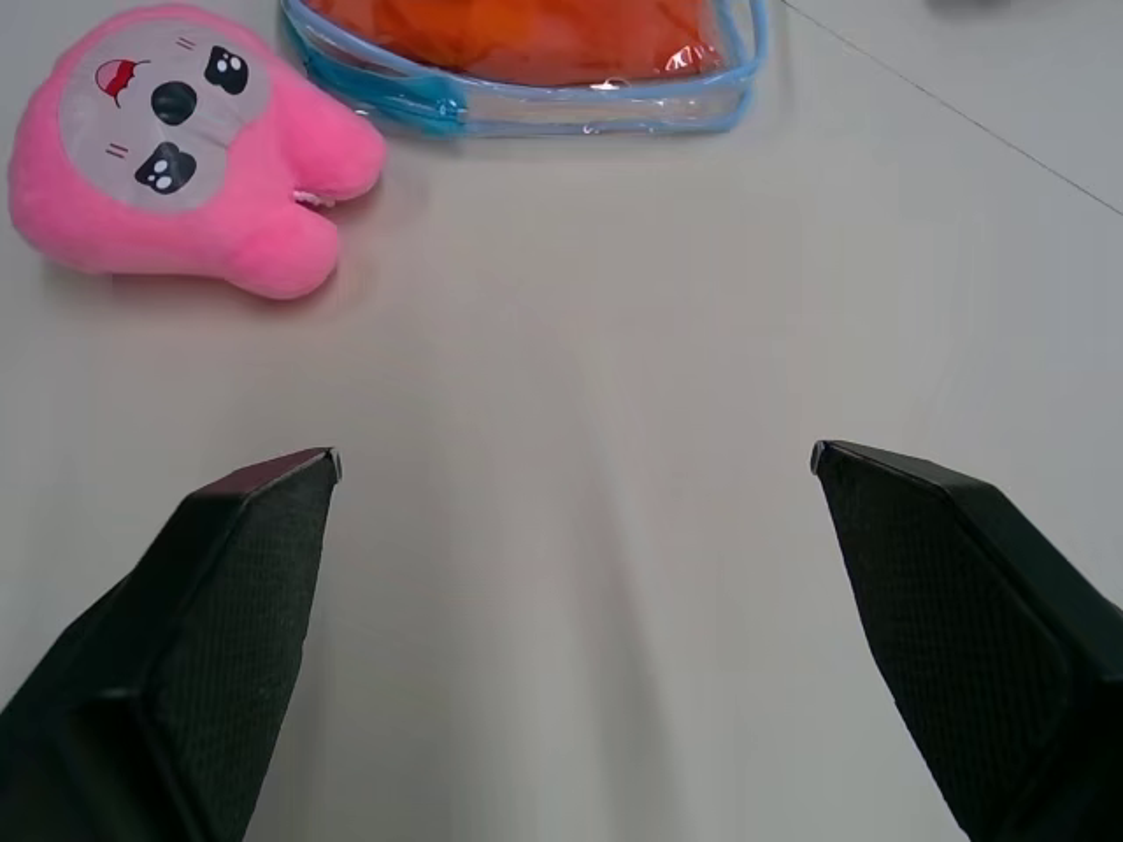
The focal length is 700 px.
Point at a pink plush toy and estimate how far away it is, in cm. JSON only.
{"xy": [176, 142], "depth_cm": 18.1}
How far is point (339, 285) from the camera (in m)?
0.239
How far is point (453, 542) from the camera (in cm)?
19.7
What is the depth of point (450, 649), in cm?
18.2
